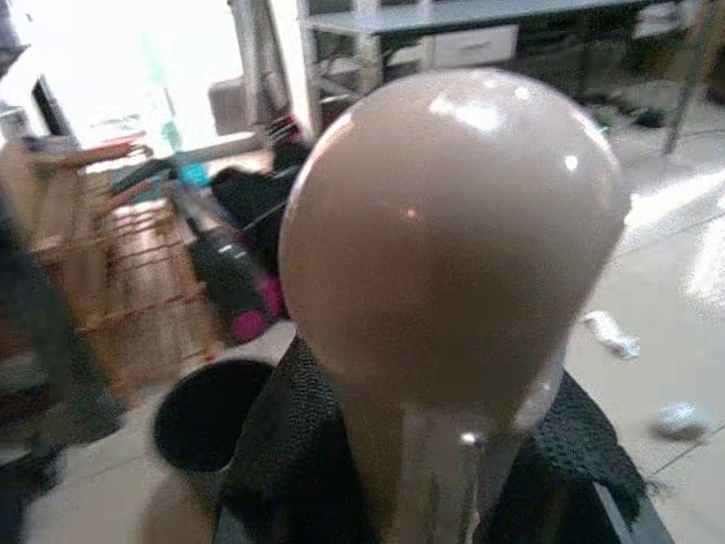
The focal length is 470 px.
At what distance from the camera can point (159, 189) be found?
1.072 m

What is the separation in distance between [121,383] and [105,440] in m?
0.118

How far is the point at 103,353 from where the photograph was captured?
37.66 inches

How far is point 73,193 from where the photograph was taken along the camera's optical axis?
3.415ft

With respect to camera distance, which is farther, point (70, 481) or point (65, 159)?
point (65, 159)

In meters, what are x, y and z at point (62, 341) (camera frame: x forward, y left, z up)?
(0.875, 0.553, -0.129)

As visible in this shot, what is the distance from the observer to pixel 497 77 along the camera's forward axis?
6.0 cm

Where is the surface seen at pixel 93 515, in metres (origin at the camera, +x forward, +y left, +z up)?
(0.859, 0.486, -0.441)

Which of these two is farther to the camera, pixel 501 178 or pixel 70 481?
pixel 70 481

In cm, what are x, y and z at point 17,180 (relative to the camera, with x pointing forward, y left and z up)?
(99.8, 72.4, 19.3)

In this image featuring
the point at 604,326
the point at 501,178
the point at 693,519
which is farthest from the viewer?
the point at 604,326

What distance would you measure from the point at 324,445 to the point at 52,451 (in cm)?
109.1

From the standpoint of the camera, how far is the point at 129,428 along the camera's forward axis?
3.297ft

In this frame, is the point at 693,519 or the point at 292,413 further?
the point at 693,519

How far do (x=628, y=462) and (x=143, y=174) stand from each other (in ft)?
3.580

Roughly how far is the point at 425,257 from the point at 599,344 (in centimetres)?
120.6

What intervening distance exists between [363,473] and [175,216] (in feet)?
3.705

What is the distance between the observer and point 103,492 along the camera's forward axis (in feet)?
2.925

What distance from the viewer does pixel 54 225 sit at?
0.912m

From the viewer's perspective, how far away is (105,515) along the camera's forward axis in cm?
85.6

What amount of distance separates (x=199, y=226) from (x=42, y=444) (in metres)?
0.532

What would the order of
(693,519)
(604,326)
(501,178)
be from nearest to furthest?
1. (501,178)
2. (693,519)
3. (604,326)

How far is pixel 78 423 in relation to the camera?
95.0 centimetres
